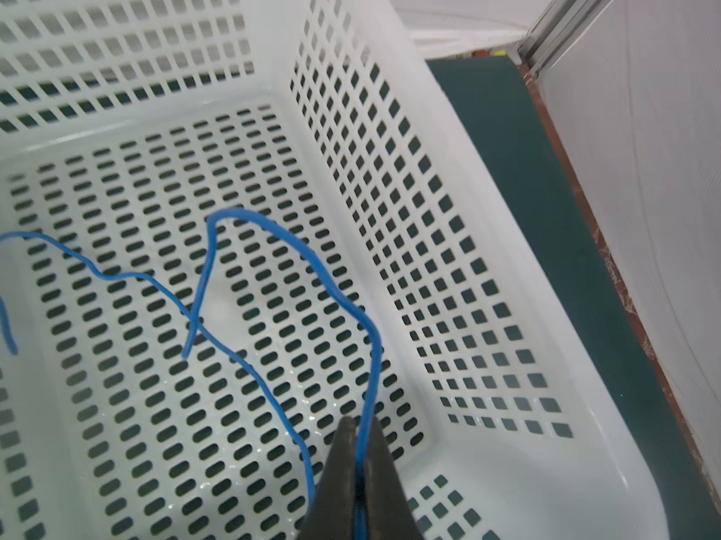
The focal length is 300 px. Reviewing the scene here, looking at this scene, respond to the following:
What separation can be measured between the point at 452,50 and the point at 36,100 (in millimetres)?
336

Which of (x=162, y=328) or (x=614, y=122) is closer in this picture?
(x=162, y=328)

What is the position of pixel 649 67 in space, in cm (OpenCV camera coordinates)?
(25.6, -16.9, 26.4)

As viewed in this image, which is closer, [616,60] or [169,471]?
[169,471]

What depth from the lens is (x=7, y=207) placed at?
17.8 centimetres

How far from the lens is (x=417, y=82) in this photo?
13.7 cm

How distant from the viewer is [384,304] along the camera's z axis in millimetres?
208

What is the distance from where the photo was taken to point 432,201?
14.9cm

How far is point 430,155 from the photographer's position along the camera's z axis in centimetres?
14.1

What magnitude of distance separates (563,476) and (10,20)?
0.328 m

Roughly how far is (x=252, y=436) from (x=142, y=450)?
2.25 inches

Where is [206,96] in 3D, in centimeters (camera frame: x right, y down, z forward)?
(-11.1, -11.7, 21.4)

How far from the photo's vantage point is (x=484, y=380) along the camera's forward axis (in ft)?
0.535

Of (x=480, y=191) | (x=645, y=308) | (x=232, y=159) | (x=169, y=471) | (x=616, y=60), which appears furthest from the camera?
(x=645, y=308)

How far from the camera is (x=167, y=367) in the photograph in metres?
0.178

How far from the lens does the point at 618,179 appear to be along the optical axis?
0.309 meters

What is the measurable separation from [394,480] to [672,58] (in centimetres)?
37.5

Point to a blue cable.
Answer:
(239,212)
